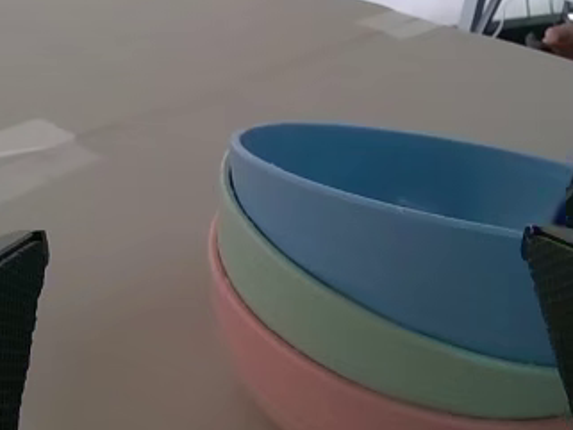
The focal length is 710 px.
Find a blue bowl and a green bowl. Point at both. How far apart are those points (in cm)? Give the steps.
Blue bowl: pixel (407, 222), depth ~ 16.8 cm
Green bowl: pixel (379, 355), depth ~ 18.3 cm
Gap in the image plane ~ 3.6 cm
Depth gap = 18.3 - 16.8 = 1.5 cm
Distance = sqrt(gap in the image plane**2 + depth gap**2) = sqrt(3.6**2 + 1.5**2) = 3.9 cm
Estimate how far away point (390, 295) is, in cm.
17.9
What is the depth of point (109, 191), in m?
0.367
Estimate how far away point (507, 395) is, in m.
0.176
